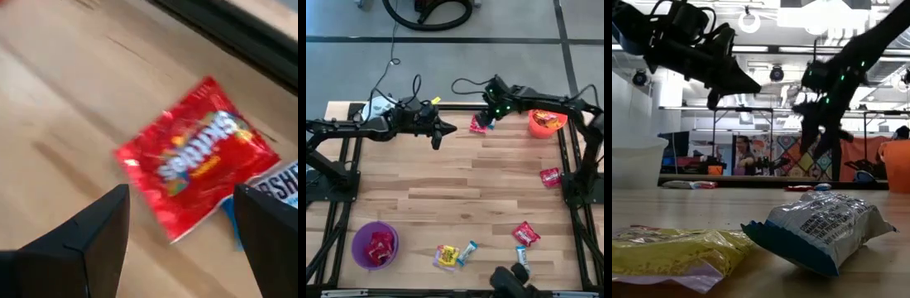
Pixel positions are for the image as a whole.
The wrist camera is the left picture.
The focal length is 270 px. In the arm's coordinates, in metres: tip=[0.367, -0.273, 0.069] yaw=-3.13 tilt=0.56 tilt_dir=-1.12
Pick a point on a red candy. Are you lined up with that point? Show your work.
Red candy: pixel (198, 157)
Going straight down, the gripper lands at: (202, 192)
Offset right in the image ≈ -0.002 m
Offset up in the image ≈ 0.021 m
Image right, in the arm's axes = (cos(yaw), sin(yaw)) = (cos(-3.13), sin(-3.13)) = (-1.000, -0.012)
Image up, in the arm's axes = (-sin(yaw), cos(yaw)) = (0.012, -1.000)
Move = offset right × image right + offset up × image up = -0.002 × (-1.000, -0.012) + 0.021 × (0.012, -1.000) = (0.002, -0.021) m
Goal = tip + move = (0.367, -0.273) + (0.002, -0.021) = (0.369, -0.294) m
Distance to move = √(0.002² + (-0.021)²) = 0.021 m
Lined up (within 0.02 m)? 0.021 ≥ 0.02, so no
